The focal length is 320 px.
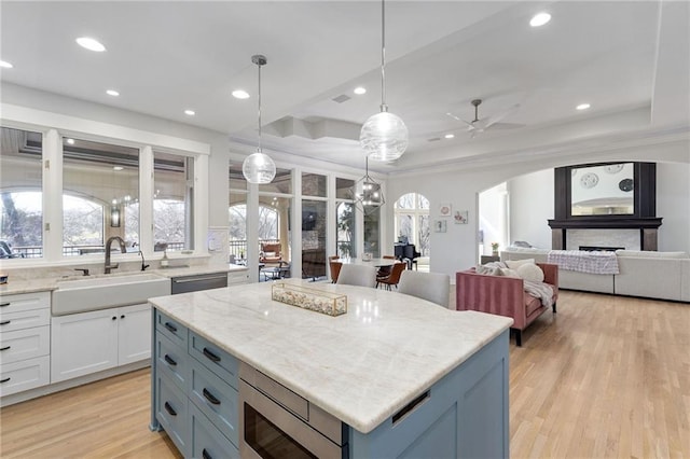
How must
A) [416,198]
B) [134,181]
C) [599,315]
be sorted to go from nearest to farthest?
1. [134,181]
2. [599,315]
3. [416,198]

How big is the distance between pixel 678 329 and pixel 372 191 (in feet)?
15.7

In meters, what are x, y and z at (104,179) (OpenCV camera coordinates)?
(-2.74, -0.57, 3.61)

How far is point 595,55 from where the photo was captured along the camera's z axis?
3299mm

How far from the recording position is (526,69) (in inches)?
141

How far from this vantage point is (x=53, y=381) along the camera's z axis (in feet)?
8.64

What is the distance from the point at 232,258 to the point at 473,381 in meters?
5.24

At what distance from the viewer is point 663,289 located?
548 cm

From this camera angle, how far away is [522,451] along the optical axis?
1956mm

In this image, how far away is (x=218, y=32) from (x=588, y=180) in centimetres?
962

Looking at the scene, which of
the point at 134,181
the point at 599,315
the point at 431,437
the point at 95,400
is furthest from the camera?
the point at 599,315

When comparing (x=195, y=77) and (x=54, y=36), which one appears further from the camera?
(x=195, y=77)

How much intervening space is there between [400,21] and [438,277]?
1.81 m

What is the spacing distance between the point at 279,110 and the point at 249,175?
1.16m

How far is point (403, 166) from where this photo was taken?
7.82 meters

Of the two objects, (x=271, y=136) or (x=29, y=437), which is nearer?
(x=29, y=437)

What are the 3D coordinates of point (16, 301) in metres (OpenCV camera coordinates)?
(-2.59, 0.57, 2.50)

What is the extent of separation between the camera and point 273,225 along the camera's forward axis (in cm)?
640

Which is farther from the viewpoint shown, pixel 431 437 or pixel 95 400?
pixel 95 400

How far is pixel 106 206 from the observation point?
3.61 m

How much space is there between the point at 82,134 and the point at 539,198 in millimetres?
10810

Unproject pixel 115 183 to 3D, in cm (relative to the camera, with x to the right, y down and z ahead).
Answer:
(-266, -53, 368)

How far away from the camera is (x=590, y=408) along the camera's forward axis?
2379 mm
